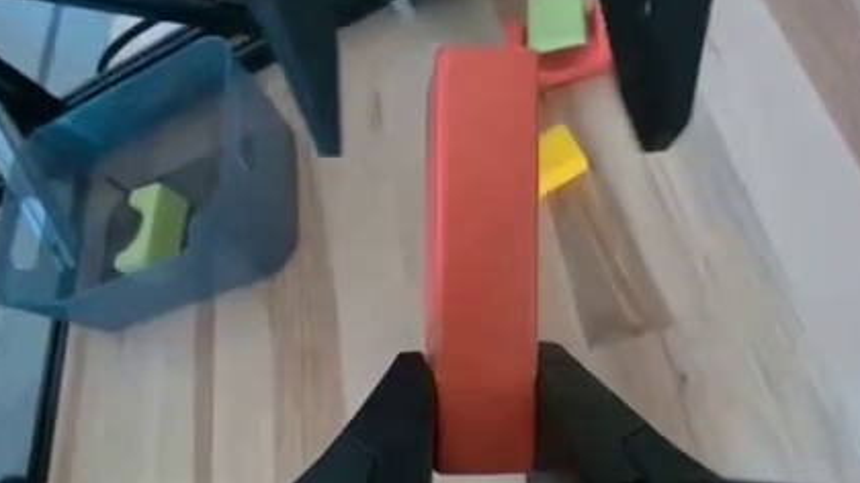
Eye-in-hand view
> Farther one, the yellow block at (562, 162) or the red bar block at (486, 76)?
yellow block
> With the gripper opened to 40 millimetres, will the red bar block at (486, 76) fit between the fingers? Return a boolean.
true
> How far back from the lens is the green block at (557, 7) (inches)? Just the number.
14.0
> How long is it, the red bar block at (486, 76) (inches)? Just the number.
2.4
